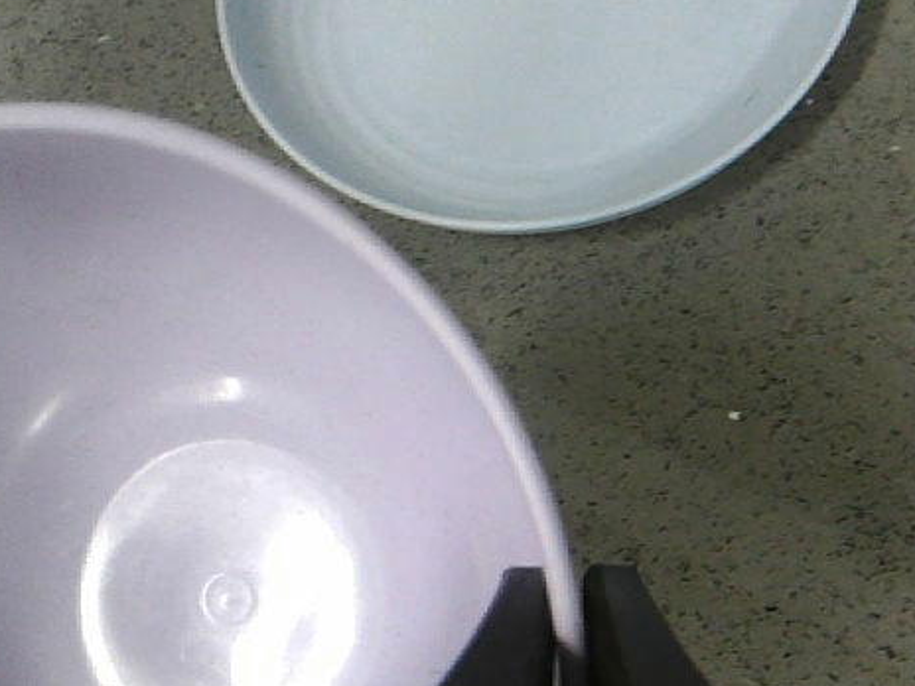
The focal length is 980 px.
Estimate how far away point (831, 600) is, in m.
0.27
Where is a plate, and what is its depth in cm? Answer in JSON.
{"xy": [484, 91], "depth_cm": 33.7}
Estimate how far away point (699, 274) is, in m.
0.31
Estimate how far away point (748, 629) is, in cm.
27.1
